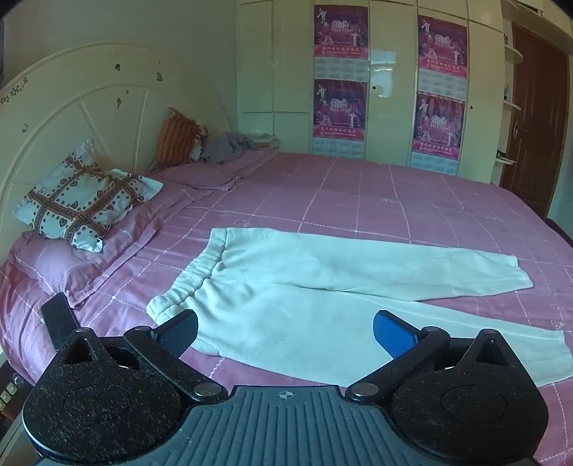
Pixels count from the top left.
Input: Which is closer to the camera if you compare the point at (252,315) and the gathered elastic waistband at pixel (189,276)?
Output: the point at (252,315)
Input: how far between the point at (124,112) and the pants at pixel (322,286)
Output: 40.7 inches
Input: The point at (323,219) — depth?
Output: 30.1 inches
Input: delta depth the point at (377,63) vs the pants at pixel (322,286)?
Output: 37.1 inches
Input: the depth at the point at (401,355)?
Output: 3.1 inches
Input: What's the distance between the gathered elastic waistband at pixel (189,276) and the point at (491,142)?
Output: 86.0 inches
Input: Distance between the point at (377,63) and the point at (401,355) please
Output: 78.7 inches
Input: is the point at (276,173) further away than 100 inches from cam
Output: nope
